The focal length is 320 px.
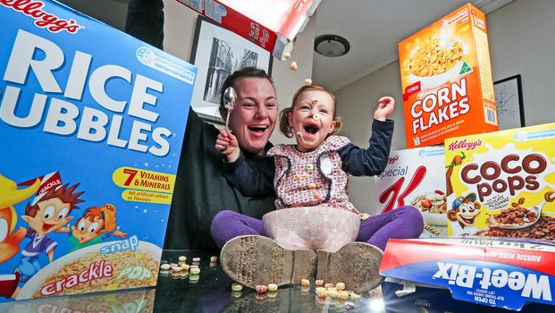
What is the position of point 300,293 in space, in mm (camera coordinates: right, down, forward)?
(44, 258, 609)

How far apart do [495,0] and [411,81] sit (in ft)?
3.32

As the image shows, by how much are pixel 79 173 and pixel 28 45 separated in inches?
7.1

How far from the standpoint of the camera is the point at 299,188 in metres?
1.00

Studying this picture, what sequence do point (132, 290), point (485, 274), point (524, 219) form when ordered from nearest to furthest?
1. point (485, 274)
2. point (132, 290)
3. point (524, 219)

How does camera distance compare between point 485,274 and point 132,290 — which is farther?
point 132,290

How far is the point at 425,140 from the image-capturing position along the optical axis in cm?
110

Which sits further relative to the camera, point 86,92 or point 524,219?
point 524,219

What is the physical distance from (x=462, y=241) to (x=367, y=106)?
211 centimetres

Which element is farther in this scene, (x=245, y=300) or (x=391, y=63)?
(x=391, y=63)

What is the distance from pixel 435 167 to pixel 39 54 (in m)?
1.02

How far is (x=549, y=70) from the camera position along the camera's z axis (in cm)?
147

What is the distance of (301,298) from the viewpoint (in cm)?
58

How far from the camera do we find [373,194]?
7.31ft

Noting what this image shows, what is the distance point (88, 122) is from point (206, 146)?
632 mm

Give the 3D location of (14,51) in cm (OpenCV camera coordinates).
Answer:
(-34, -14, 43)

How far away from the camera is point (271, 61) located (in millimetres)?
1489

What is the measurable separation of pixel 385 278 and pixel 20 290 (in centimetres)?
55

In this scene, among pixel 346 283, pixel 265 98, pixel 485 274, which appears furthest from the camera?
pixel 265 98

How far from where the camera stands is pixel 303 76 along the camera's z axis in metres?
1.59

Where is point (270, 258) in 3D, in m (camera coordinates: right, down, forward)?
(-0.01, 0.20, 0.65)

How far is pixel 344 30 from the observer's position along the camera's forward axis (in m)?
2.07

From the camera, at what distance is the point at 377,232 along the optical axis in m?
0.77
